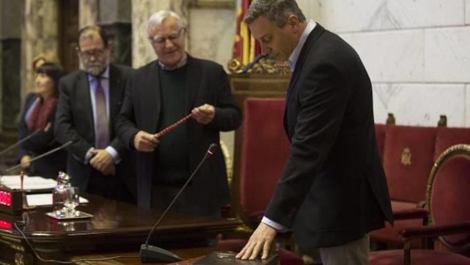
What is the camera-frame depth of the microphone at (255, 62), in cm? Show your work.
Edges: (240, 73), (263, 54)
True span across the line of sight ≈ 18.6 cm
Span in the image = √((263 − 240)² + (73 − 54)²) = 30 px
Focal length ≈ 910 px
Distance from the camera = focal length × true span ÷ span in the image = 910 × 18.6 ÷ 30 = 564.2 cm
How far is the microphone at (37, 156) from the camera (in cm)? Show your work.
Edges: (2, 172), (72, 141)
True span across the line of sight ≈ 38.4 cm
Span in the image = √((72 − 2)² + (172 − 141)²) = 77 px
Distance from the camera = focal length × true span ÷ span in the image = 910 × 38.4 ÷ 77 = 453.8 cm
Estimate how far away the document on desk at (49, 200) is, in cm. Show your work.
Edges: (26, 201), (86, 198)
True span across the line of sight ≈ 27.9 cm
Span in the image = √((86 − 26)² + (201 − 198)²) = 60 px
Distance from the camera = focal length × true span ÷ span in the image = 910 × 27.9 ÷ 60 = 423.1 cm
